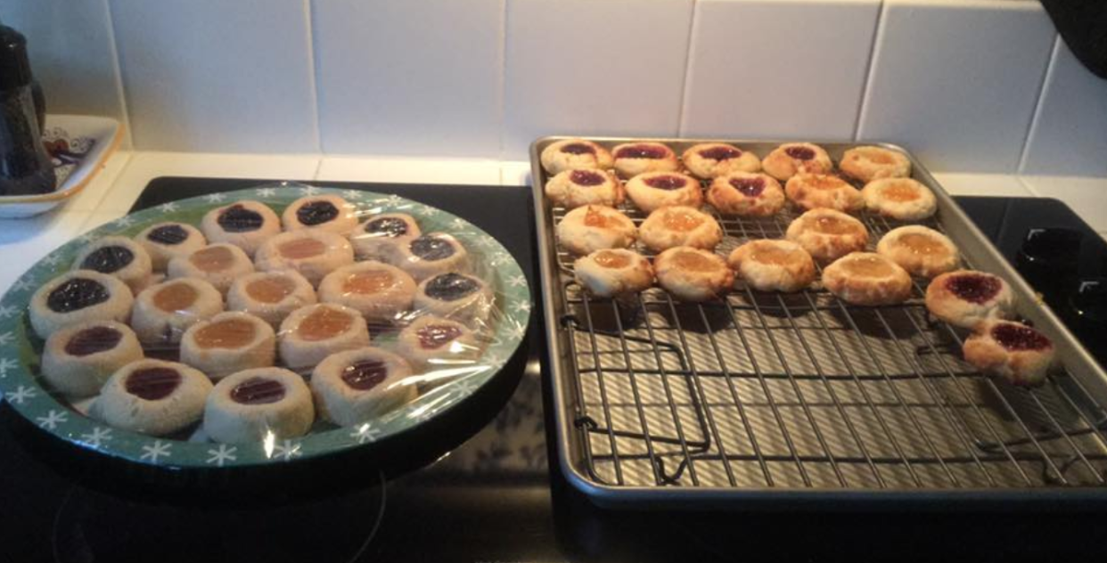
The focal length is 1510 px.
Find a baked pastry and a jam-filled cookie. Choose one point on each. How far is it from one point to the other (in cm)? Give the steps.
Baked pastry: pixel (153, 397), depth ≈ 90.1 cm
Jam-filled cookie: pixel (1011, 352), depth ≈ 97.2 cm
Difference in the image plane ≈ 53.2 cm
Depth difference = 97.2 − 90.1 = 7.1 cm
Total distance = √(difference in the image plane² + depth difference²) = √(53.2² + 7.1²) = 53.7 cm
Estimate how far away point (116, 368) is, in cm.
92.9
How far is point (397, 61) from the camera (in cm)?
120.1
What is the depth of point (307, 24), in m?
1.18
